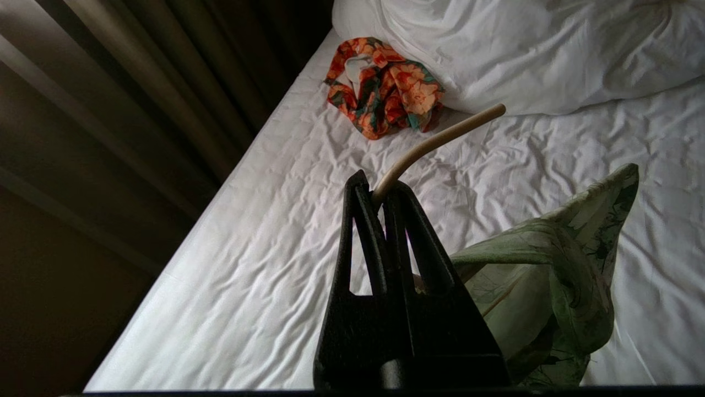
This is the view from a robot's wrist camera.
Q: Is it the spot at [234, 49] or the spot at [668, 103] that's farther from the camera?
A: The spot at [234, 49], I'd say.
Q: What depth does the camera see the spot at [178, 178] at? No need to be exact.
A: Around 1708 mm.
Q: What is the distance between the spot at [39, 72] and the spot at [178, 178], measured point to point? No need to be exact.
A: It comes to 638 mm.
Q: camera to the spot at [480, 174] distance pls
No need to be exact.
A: The depth is 808 mm.
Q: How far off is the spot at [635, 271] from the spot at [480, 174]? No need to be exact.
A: Roughly 337 mm in a straight line.
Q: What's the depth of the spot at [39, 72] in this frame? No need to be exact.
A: Close to 1235 mm.
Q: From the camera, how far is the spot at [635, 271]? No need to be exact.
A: The spot at [635, 271] sits about 596 mm away.
